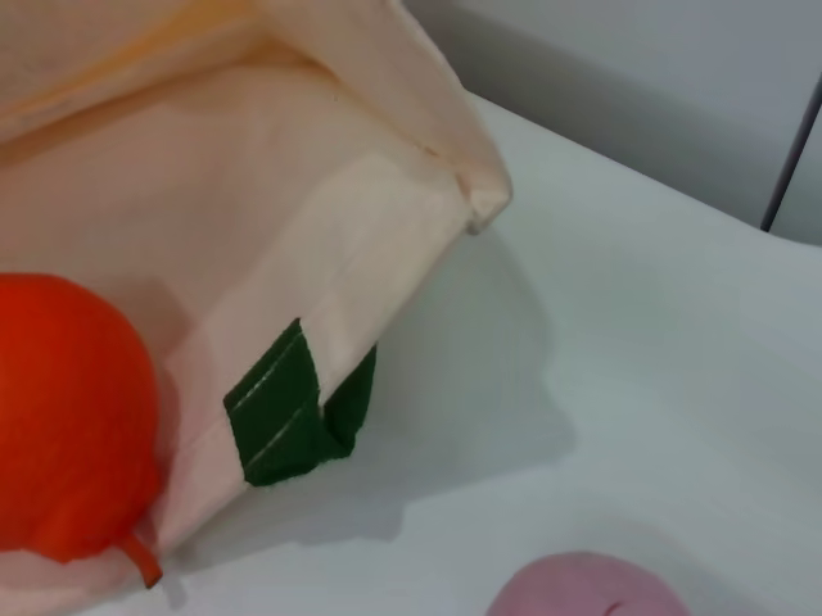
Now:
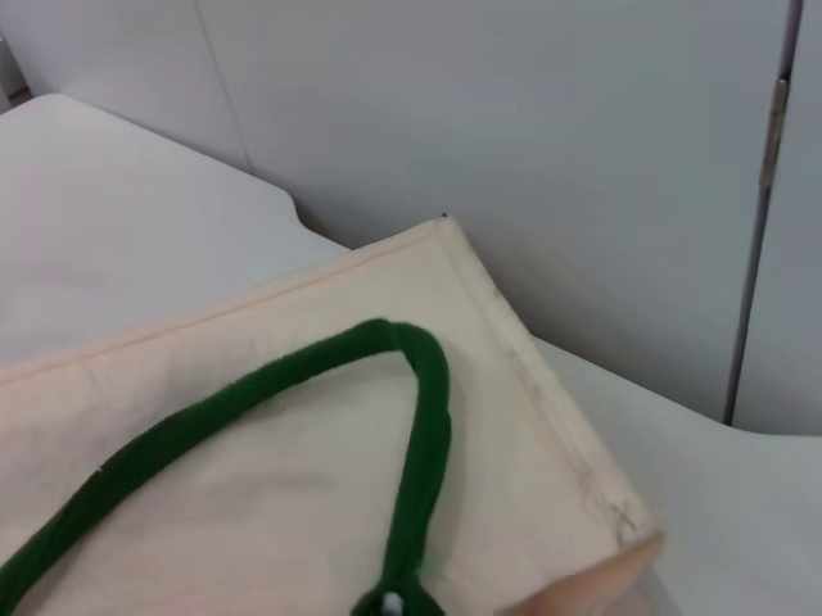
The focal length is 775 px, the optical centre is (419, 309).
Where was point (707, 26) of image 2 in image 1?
out of view
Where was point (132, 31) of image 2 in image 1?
out of view
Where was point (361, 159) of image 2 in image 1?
out of view
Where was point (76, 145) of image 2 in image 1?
out of view
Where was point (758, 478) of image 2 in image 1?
[803, 289]
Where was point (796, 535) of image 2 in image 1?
out of view
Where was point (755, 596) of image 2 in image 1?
[799, 416]
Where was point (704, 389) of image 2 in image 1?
[736, 196]
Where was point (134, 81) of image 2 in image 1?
out of view
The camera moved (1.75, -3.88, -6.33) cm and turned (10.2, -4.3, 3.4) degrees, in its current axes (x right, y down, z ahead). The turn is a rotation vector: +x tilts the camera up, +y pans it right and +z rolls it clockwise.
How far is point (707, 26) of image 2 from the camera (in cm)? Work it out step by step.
Same point in image 1: out of view, so can't triangulate
Depth ~ 29.9 cm
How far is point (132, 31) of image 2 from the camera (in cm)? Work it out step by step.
Same point in image 1: out of view, so can't triangulate
Depth ~ 59.8 cm
